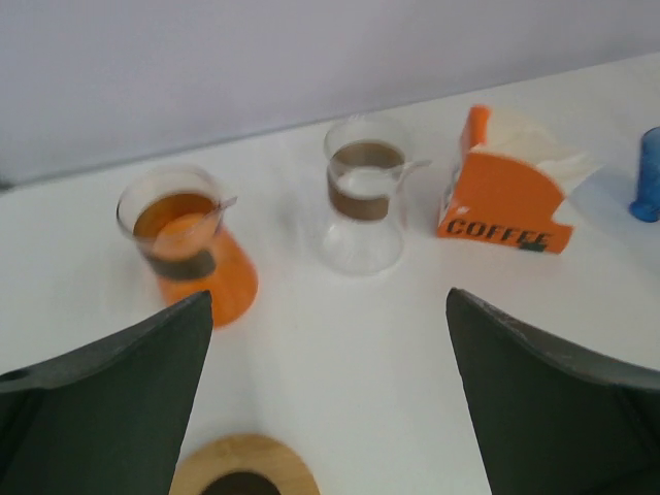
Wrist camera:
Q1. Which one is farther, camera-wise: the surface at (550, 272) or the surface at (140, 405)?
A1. surface at (550, 272)

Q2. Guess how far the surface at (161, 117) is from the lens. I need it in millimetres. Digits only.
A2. 483

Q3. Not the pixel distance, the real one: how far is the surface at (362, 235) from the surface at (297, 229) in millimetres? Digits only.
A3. 69

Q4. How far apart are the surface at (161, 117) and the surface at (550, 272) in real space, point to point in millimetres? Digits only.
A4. 467

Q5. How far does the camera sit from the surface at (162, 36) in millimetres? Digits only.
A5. 412

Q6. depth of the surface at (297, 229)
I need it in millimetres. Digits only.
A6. 428

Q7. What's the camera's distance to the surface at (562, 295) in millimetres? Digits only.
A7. 379

